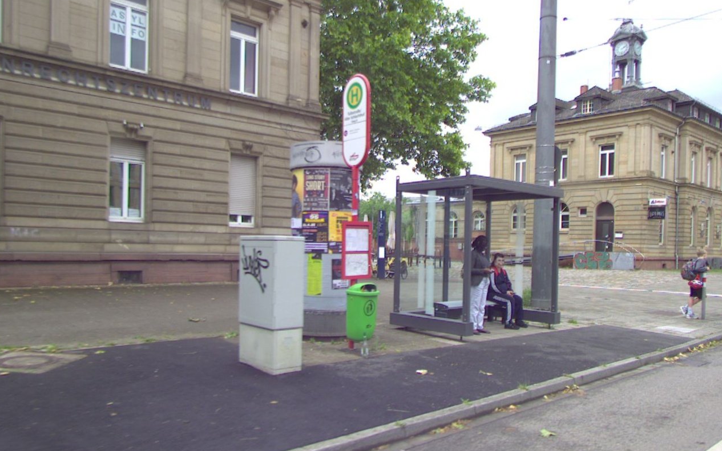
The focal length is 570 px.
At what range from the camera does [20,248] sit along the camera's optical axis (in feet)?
42.0

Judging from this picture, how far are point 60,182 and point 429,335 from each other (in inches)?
387

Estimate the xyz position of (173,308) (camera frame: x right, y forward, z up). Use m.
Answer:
(-3.61, 10.66, -1.53)

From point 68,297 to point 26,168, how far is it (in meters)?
3.54

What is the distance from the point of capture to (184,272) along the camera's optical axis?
15429mm

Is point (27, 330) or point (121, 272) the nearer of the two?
point (27, 330)

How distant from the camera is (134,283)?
14484mm

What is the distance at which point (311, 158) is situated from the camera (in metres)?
8.11

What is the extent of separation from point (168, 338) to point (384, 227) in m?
15.6

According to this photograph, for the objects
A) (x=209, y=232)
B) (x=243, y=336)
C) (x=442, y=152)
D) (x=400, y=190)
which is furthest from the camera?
(x=442, y=152)

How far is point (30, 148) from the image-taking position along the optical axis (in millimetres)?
12964

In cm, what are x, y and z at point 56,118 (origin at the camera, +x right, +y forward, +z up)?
(-731, 1337, 247)

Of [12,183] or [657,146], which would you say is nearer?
[12,183]

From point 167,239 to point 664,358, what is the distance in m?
11.9

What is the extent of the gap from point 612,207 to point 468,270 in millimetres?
34487

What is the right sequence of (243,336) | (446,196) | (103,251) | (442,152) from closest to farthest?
1. (243,336)
2. (446,196)
3. (103,251)
4. (442,152)

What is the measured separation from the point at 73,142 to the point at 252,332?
9809mm

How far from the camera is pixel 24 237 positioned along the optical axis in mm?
12850

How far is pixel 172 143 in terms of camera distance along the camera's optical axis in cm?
1532

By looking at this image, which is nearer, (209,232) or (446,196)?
(446,196)

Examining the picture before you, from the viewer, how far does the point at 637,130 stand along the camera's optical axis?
38079mm

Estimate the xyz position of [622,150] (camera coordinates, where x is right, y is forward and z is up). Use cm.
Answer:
(1731, 3879, 473)

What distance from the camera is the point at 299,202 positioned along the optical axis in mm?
8293
